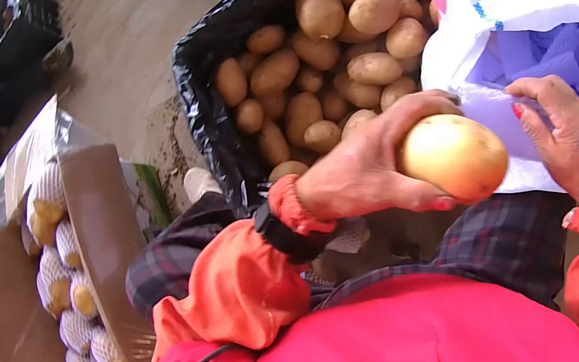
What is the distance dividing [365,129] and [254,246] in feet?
0.394

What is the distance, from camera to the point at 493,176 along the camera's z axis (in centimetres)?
19.2

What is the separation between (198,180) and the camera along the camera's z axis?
2.686ft

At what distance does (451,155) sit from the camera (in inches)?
7.89

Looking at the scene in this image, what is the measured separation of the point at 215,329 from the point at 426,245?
1.762ft

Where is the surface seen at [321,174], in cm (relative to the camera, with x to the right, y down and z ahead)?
(2.3, -0.4, 24.7)

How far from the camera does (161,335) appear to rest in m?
0.257

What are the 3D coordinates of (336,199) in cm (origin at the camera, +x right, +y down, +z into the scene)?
(3.3, 1.3, 23.8)

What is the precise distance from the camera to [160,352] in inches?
10.02

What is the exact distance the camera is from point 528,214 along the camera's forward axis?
34.1 cm

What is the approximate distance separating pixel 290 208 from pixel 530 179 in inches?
11.36

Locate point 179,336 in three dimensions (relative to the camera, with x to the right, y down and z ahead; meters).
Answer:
(-0.099, 0.124, 0.254)

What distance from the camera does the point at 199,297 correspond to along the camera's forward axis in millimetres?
264

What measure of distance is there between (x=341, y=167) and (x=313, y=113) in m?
0.429

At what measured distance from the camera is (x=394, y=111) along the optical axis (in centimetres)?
23.3

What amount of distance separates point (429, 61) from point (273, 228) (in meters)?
0.216

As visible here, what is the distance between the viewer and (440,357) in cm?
17.3
